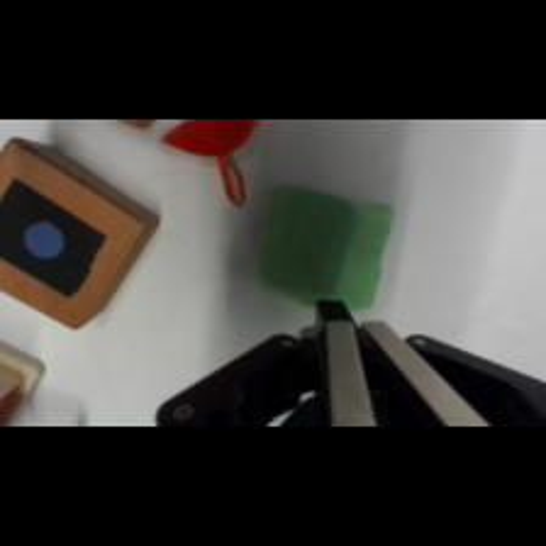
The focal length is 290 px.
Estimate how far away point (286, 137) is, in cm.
21.6
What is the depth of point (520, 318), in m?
0.270
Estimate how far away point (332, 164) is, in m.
0.223
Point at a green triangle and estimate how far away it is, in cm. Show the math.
Position in the image: (322, 247)
Edge pixels: (260, 237), (382, 262)
Apparent size = sqrt((382 - 260)**2 + (262 - 237)**2) = 125 px
True size ~ 9.2 cm
Depth = focal length * true size / apparent size = 290 * 9.2 / 125 = 21.3 cm
